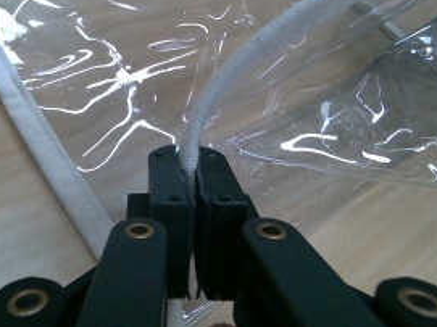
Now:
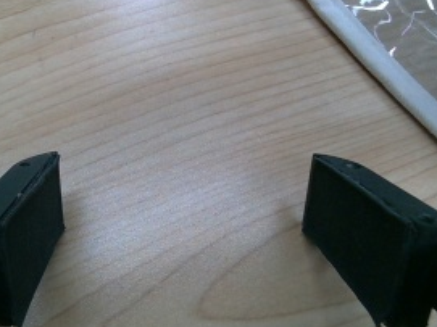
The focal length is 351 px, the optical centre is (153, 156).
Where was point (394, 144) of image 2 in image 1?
out of view
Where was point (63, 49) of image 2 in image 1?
out of view
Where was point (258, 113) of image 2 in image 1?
out of view
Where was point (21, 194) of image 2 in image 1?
on the gripper
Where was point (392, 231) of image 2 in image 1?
on the gripper
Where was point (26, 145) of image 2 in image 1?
out of view
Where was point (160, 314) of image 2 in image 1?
out of view
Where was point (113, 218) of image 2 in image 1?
out of view
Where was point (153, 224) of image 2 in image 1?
out of view
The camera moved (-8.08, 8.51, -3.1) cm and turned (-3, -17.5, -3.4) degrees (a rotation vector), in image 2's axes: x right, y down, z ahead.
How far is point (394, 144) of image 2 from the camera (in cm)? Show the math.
Match in image 1: out of view, so can't triangulate
Depth by eye ≈ 11.9 cm
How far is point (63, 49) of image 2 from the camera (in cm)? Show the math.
Match in image 1: out of view, so can't triangulate
Depth by eye ≈ 13.8 cm
